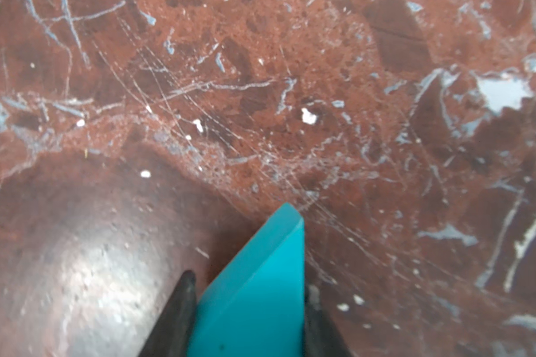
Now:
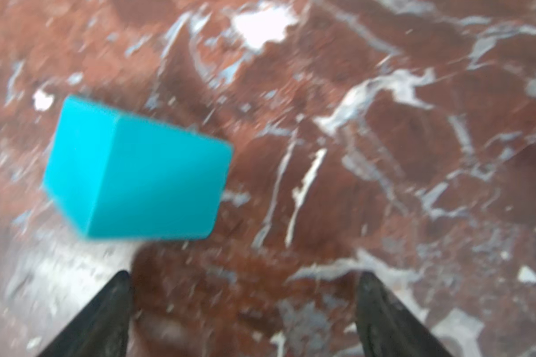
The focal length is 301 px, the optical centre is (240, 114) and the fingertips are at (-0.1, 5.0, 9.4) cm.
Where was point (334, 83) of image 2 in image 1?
out of view
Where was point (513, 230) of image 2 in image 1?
out of view
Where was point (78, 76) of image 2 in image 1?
[342, 102]
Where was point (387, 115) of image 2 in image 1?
out of view
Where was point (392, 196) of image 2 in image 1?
out of view
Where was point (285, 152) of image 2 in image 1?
[512, 207]
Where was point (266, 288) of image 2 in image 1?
[483, 326]
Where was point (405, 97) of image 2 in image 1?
out of view
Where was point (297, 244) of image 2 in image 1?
[515, 293]
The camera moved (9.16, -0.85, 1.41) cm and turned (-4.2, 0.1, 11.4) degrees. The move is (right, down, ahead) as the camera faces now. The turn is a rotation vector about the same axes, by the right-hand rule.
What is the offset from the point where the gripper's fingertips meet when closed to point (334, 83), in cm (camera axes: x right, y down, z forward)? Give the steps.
In image 1: out of view, so can't triangulate
Estimated depth ≈ 10.3 cm
Right of the camera = (x - centre x) × depth / focal length = (334 - 240) × 10.3 / 301 = 3.2 cm
Down from the camera = (y - centre y) × depth / focal length = (83 - 114) × 10.3 / 301 = -1.1 cm
Offset = (right, down, depth) - fingertips = (3.2, -1.1, 10.3) - (-0.1, 5.0, 9.4) = (3.3, -6.1, 0.9) cm
Between the fingers? no
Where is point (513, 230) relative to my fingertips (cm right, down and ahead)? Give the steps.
In image 1: out of view, so can't triangulate
Estimated depth ≈ 10.1 cm
Right of the camera ≈ 9.2 cm
Down from the camera ≈ 3.6 cm
Offset = (right, down, depth) - fingertips = (9.2, 3.6, 10.1) - (-0.1, 5.0, 9.4) = (9.3, -1.4, 0.7) cm
Between the fingers? no
